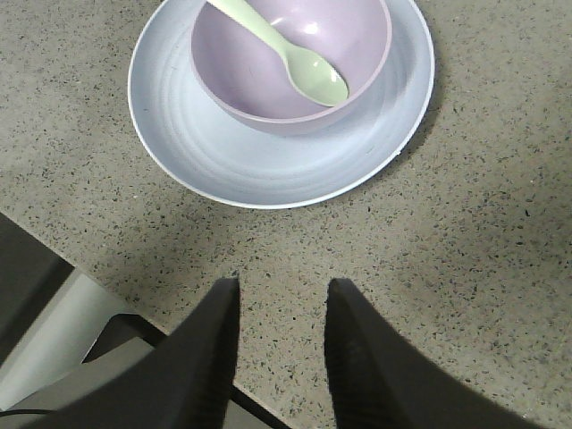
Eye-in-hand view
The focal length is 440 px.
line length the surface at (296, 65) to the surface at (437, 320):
203 mm
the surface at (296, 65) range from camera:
331 mm
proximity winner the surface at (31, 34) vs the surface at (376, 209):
the surface at (376, 209)
